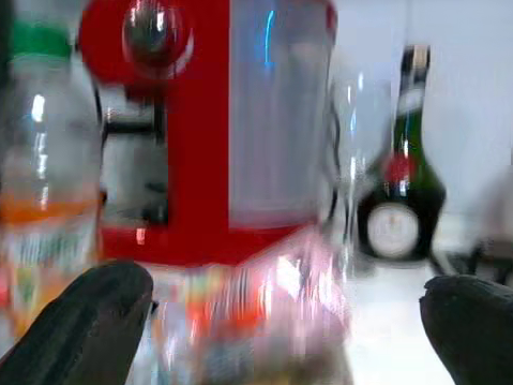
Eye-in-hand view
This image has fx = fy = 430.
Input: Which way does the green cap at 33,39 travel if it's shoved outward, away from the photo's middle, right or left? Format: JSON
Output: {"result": "left"}
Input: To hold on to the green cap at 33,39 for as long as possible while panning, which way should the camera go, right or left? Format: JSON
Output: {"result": "left"}
